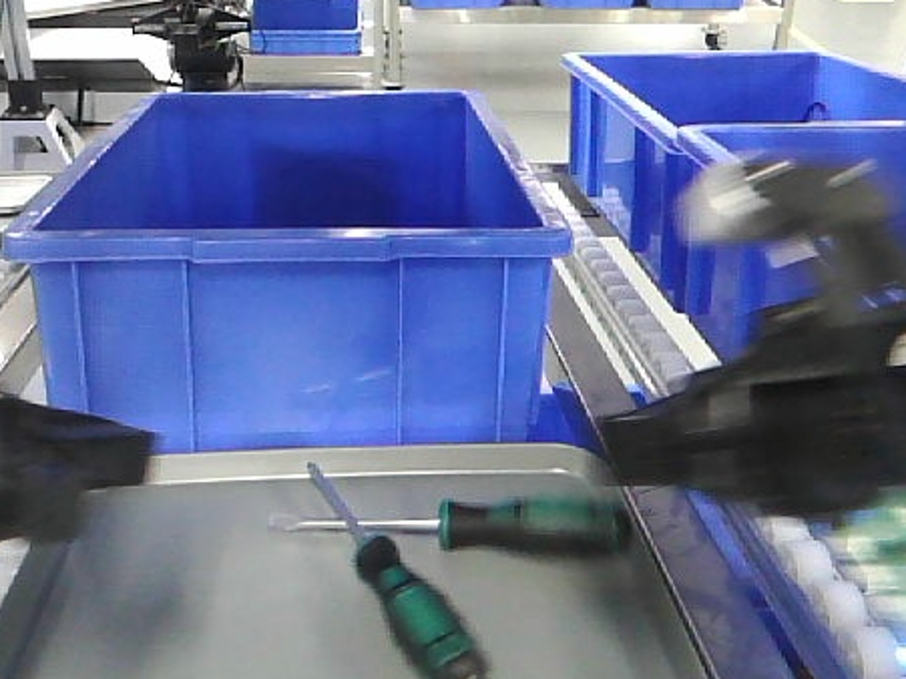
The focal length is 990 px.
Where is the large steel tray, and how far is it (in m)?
(207, 535), 0.594 m
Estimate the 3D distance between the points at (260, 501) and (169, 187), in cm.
49.6
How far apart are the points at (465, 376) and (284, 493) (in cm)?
13.9
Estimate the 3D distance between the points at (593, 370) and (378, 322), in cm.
20.6
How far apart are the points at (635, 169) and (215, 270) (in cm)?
53.0
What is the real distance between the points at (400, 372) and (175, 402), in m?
0.150
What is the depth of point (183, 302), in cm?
62.7
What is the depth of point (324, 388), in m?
0.653
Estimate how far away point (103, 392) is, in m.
0.648
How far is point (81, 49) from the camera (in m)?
1.831
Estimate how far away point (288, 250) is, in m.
0.603
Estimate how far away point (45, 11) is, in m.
1.805
